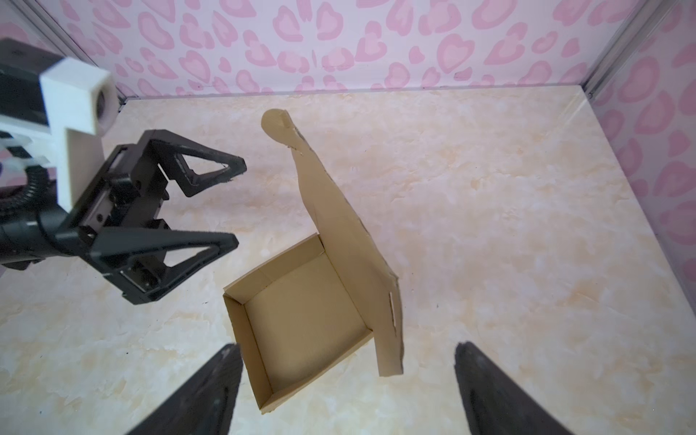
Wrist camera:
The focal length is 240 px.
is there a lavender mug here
No
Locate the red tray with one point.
This photo doesn't show any red tray.
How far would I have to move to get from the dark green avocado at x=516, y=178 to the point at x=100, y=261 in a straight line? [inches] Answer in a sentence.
This photo doesn't show any dark green avocado.
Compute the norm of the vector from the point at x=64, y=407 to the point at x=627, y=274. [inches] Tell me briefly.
Approximately 32.0 in.
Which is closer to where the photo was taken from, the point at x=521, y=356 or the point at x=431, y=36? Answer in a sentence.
The closer one is the point at x=521, y=356.
